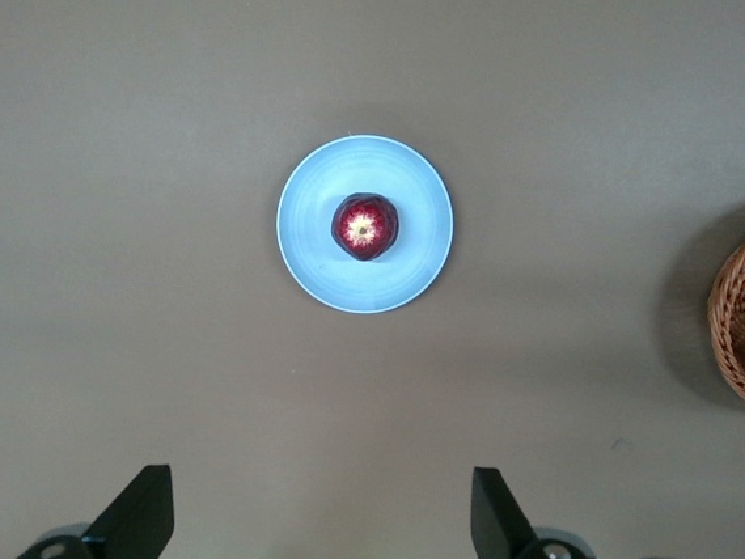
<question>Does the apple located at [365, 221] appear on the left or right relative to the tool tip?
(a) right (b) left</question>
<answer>a</answer>
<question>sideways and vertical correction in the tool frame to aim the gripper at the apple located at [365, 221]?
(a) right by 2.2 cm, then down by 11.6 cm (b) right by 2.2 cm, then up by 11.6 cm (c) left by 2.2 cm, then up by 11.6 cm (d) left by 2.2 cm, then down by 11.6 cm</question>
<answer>b</answer>
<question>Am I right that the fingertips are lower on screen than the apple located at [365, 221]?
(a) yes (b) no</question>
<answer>a</answer>
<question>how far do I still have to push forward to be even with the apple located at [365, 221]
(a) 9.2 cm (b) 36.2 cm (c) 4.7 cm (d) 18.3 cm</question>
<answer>b</answer>
